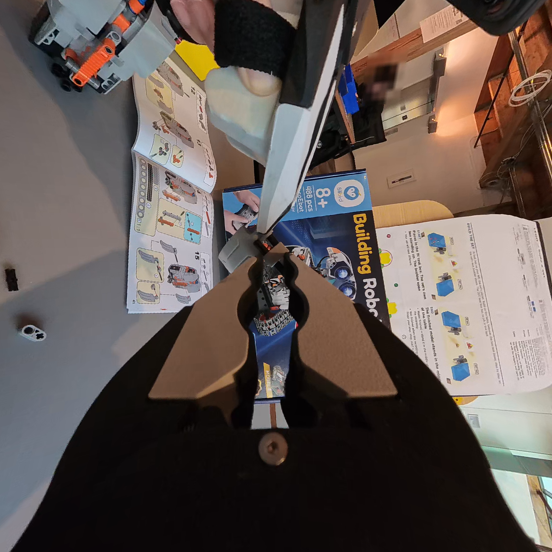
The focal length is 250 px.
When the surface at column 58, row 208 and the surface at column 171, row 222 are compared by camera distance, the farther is the surface at column 171, row 222.
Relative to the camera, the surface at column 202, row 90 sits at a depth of 0.413 meters.
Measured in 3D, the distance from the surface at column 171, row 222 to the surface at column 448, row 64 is 7.139 meters.
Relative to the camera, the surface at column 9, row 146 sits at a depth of 0.192 meters.
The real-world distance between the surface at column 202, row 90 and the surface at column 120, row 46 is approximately 0.238 meters.
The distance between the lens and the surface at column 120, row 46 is 0.207 meters.
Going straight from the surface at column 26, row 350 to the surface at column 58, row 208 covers 0.118 meters.
